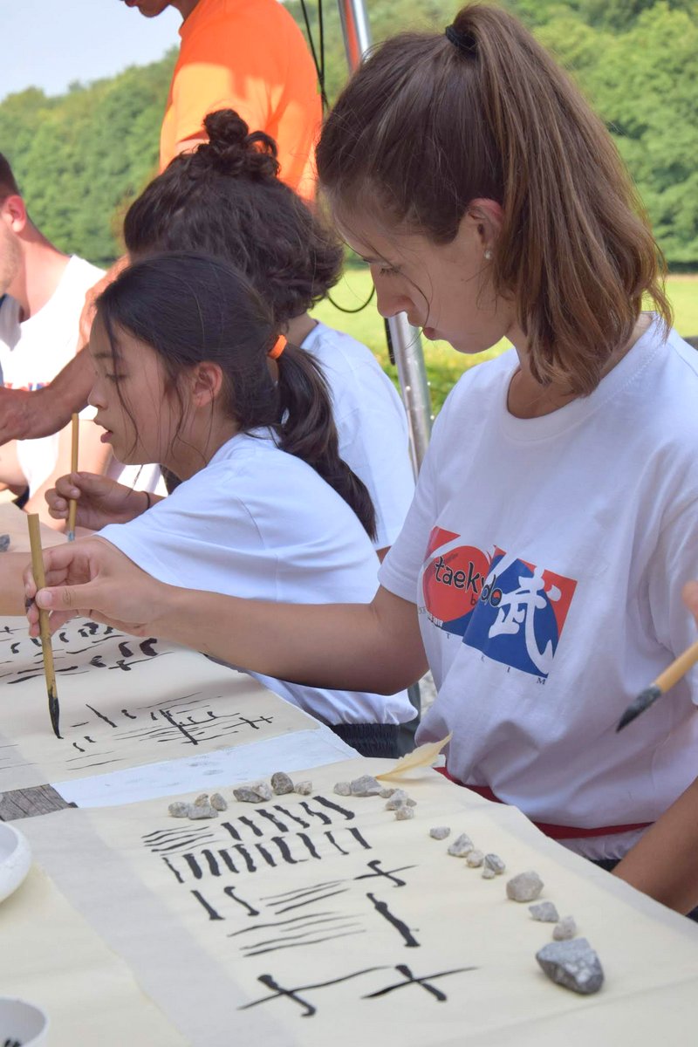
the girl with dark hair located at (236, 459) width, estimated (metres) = 0.33
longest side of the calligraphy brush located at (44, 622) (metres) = 0.23
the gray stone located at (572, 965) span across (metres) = 0.05
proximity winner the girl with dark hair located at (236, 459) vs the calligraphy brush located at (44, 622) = calligraphy brush
